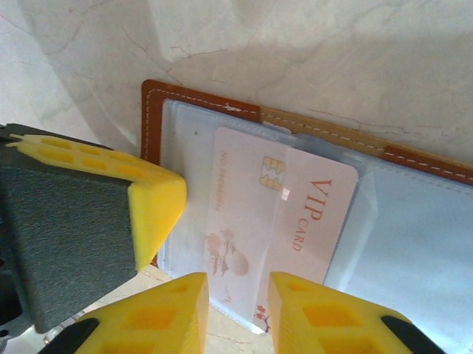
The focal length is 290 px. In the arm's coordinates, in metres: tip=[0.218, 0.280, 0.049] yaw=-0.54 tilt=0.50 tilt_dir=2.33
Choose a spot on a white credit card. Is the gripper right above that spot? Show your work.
White credit card: at (281, 214)
Going straight down, the gripper lands at: (271, 242)
Offset right in the image ≈ 0.003 m
Offset up in the image ≈ 0.014 m
Image right, in the arm's axes = (cos(yaw), sin(yaw)) = (cos(-0.54), sin(-0.54)) = (0.858, -0.514)
Image up, in the arm's axes = (-sin(yaw), cos(yaw)) = (0.514, 0.858)
Move = offset right × image right + offset up × image up = 0.003 × (0.858, -0.514) + 0.014 × (0.514, 0.858) = (0.010, 0.010) m
Target = tip + move = (0.218, 0.280) + (0.010, 0.010) = (0.228, 0.290) m
Length of the move = √(0.010² + 0.010²) = 0.014 m
Lined up (within 0.02 m)? 0.014 < 0.02, so yes
